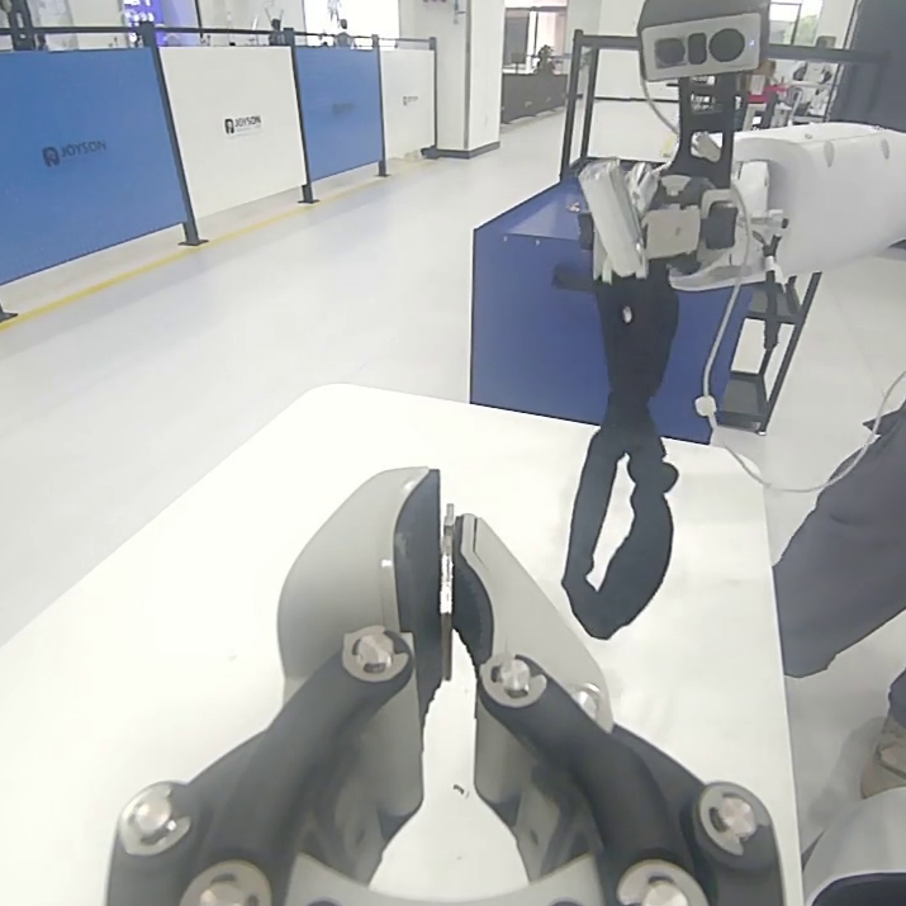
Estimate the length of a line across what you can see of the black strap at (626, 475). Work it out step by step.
Actual size ≈ 21.7 cm
Opposite edges: (608, 636), (650, 266)
Size in the image = √((650 - 608)² + (636 - 266)²) = 372 px
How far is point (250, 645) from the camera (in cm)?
48.4
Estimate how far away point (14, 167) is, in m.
2.674
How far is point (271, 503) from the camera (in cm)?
63.4
